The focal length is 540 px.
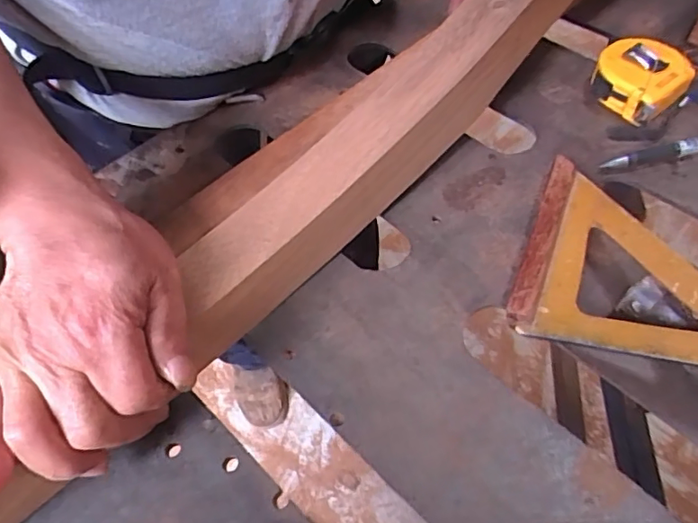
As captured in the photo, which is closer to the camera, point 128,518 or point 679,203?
point 128,518

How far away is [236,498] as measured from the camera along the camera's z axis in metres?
0.285

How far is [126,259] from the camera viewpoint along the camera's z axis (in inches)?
10.30

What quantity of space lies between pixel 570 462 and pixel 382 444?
9.9cm

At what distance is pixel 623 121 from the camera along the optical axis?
0.419 meters

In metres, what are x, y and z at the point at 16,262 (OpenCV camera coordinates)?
(-0.167, 0.001, 0.277)

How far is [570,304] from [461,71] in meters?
0.165

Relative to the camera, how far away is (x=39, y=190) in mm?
276

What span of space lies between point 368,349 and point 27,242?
19.1 centimetres

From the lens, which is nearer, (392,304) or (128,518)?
(128,518)

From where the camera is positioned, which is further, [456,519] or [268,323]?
[268,323]

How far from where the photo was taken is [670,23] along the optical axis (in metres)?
0.491

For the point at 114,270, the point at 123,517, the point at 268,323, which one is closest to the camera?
the point at 114,270

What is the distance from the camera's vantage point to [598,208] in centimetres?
35.0

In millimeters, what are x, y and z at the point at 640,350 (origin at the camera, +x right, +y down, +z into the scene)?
(152, 46, 276)

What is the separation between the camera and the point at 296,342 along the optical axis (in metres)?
0.333

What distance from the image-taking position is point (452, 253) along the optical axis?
36.3cm

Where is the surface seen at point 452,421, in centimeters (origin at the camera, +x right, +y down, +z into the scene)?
(5.8, 8.8, 29.8)

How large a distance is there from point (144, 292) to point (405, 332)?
0.152 m

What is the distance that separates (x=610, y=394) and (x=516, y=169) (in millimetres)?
374

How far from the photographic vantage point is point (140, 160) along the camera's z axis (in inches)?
16.92

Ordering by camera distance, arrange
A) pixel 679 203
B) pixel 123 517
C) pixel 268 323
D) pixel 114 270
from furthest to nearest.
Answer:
pixel 679 203 > pixel 268 323 > pixel 123 517 > pixel 114 270

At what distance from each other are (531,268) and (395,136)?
0.117 m
